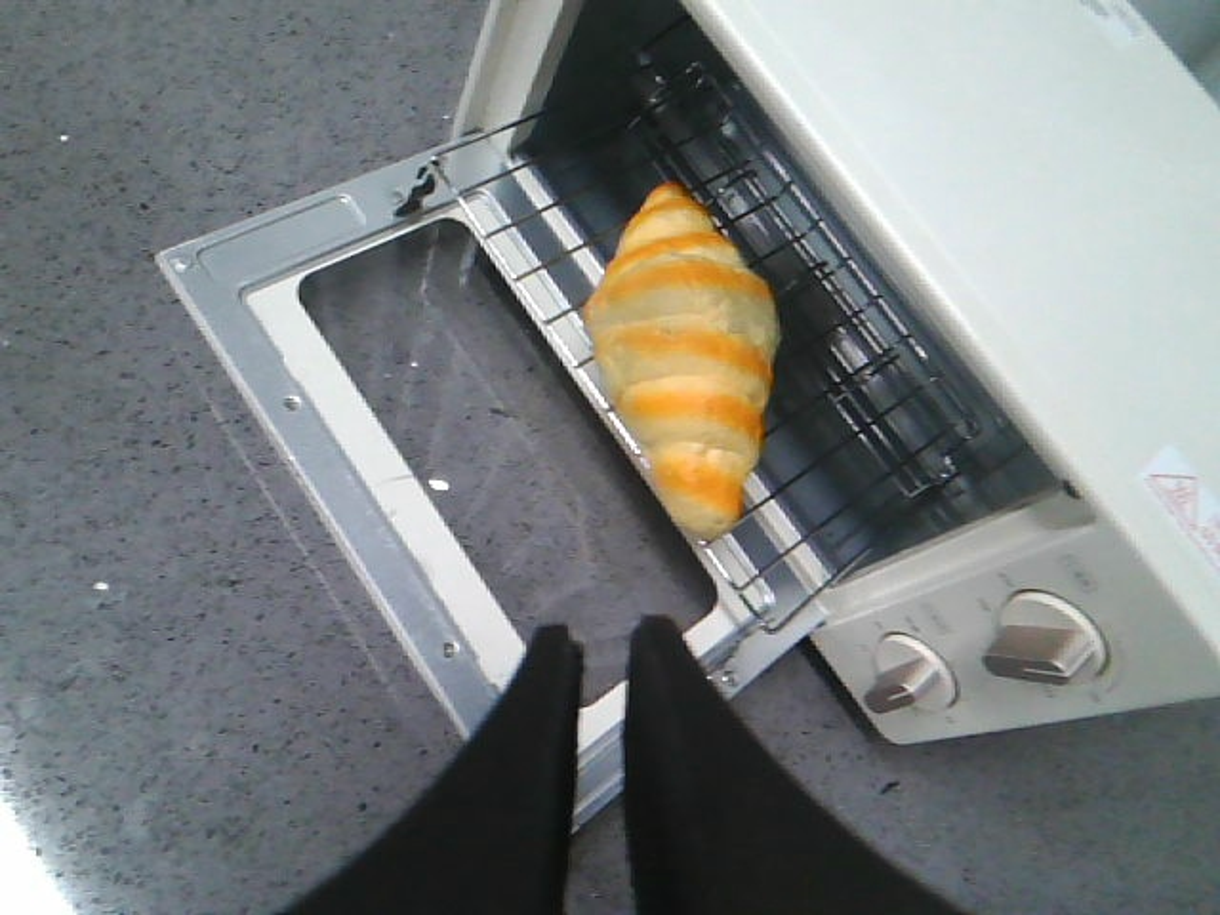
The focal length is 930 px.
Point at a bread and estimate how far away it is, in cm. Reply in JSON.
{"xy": [691, 372], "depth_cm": 35.6}
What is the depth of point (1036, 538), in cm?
30.7
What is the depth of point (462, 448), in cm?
43.6
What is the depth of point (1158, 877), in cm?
48.1
